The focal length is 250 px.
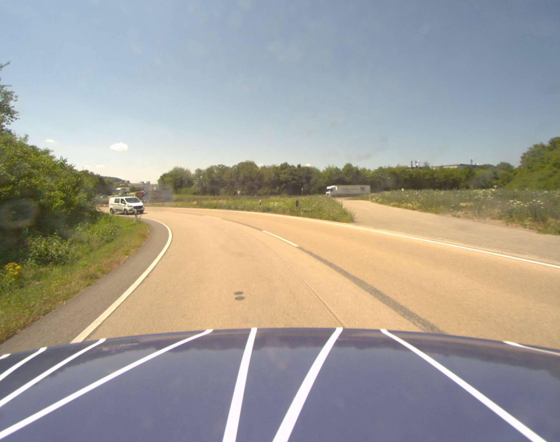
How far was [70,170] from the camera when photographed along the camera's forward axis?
1388 cm

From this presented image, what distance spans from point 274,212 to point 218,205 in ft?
35.6

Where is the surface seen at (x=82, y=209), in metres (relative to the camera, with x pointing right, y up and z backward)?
(-11.50, 0.63, -13.44)

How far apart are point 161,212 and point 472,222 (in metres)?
26.9

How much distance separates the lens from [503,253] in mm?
7142

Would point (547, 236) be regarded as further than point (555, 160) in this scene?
No

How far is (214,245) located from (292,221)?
738 cm

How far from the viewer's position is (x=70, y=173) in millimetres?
13887

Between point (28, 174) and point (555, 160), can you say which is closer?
point (28, 174)

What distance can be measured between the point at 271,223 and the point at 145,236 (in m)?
7.01

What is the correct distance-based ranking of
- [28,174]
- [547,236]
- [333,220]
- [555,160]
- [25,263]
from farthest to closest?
[555,160] > [333,220] > [547,236] > [28,174] > [25,263]

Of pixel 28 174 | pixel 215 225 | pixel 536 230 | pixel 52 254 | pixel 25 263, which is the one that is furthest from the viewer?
pixel 215 225

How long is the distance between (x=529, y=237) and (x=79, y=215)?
2004cm

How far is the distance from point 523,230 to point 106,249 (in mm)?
16005

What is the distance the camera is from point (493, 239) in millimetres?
9130

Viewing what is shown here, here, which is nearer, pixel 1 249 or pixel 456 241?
pixel 1 249

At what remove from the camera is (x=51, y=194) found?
1044cm

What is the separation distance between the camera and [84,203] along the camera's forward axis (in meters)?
13.3

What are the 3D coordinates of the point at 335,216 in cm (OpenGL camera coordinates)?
(287, 29, -1405)

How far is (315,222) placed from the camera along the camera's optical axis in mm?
14929

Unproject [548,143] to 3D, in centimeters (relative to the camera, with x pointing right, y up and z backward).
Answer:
(5721, 1705, -5981)

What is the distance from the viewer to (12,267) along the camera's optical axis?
19.7 ft

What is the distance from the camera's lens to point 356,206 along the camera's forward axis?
98.0ft
